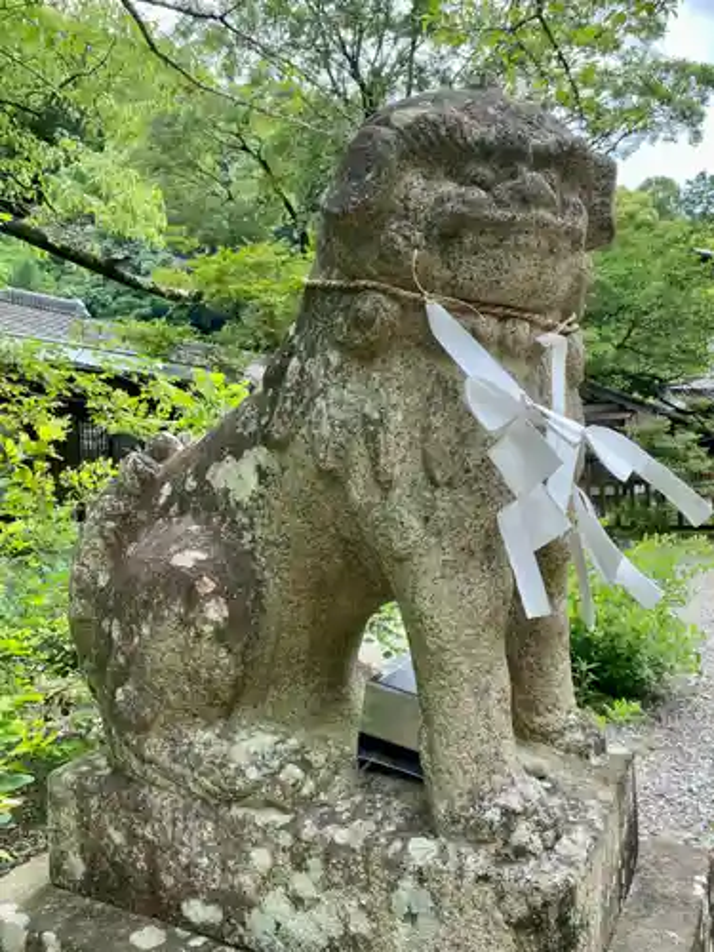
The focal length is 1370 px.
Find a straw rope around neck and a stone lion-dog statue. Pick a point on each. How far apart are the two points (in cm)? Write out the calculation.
Straw rope around neck: at (446, 299), depth ≈ 141.5 cm
Stone lion-dog statue: at (362, 495), depth ≈ 143.7 cm
Gap across the image ≈ 22.0 cm
Depth gap = 143.7 − 141.5 = 2.2 cm
Distance = √(gap across the image² + depth gap²) = √(22.0² + 2.2²) = 22.1 cm
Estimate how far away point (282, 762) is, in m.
1.527
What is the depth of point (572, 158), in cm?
144.0
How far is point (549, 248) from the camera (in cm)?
142.2
